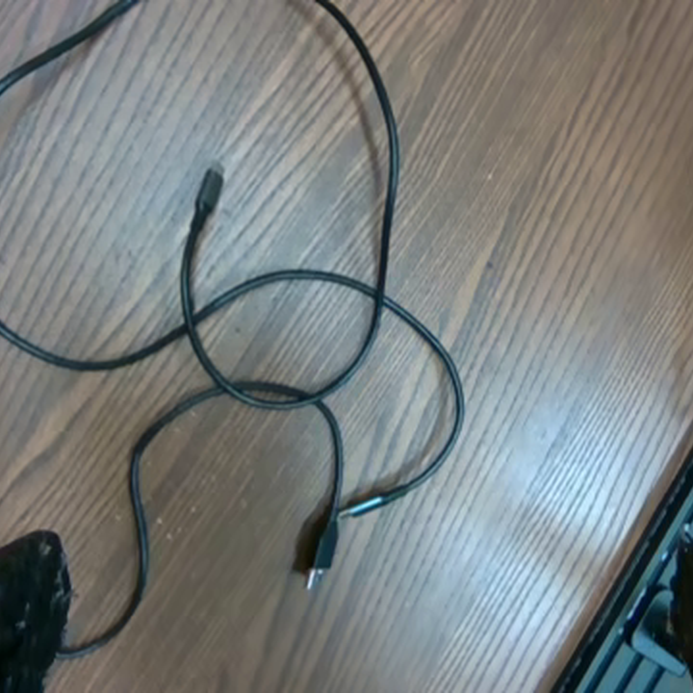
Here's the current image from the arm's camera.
Find the distance between the connector @ (328, 539) and the camera. No need to be exact. 37 cm
right of the claw: the connector @ (328, 539)? nope
